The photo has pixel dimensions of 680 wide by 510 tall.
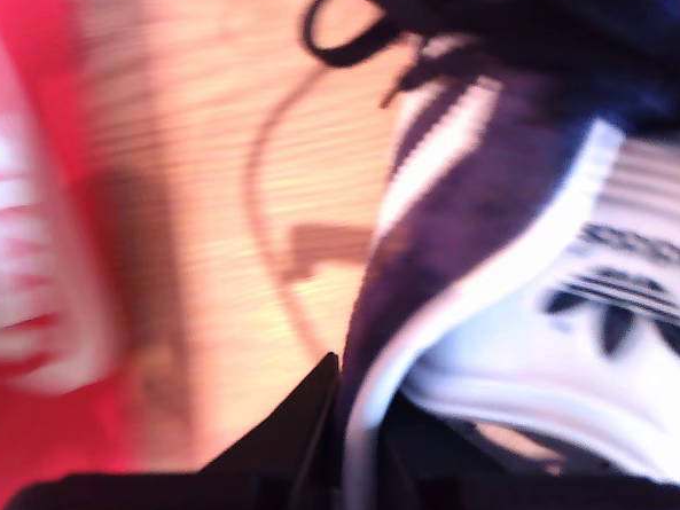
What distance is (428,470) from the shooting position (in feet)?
0.26

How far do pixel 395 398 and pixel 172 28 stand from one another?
13.9 centimetres

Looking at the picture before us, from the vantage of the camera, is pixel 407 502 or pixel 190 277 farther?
pixel 190 277

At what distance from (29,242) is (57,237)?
0.41 inches

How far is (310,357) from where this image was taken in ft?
0.59

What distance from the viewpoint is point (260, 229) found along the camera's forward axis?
0.18 m

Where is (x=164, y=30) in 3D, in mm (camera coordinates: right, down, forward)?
(-57, -73, 171)

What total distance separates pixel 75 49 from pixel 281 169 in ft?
0.23

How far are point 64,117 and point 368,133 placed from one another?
9.0 cm

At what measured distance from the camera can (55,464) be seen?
0.14 meters

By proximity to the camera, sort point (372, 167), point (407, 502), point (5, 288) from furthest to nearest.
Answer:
point (372, 167) > point (5, 288) > point (407, 502)

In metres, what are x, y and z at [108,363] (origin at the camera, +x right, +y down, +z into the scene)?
(-0.075, 0.035, 0.169)

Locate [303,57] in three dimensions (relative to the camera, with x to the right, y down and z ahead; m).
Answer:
(-0.011, -0.062, 0.163)

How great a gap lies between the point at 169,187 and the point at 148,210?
0.038 ft

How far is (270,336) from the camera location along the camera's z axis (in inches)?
7.18

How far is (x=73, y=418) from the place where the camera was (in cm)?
15.1

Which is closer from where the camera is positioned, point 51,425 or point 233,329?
point 51,425

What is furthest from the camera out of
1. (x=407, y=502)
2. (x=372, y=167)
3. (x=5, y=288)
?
(x=372, y=167)

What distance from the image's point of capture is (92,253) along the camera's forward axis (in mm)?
164

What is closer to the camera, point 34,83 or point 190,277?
point 34,83

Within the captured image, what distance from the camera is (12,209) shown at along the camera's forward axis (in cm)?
13.3

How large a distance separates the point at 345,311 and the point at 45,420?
9.2cm

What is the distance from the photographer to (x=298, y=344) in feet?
0.59
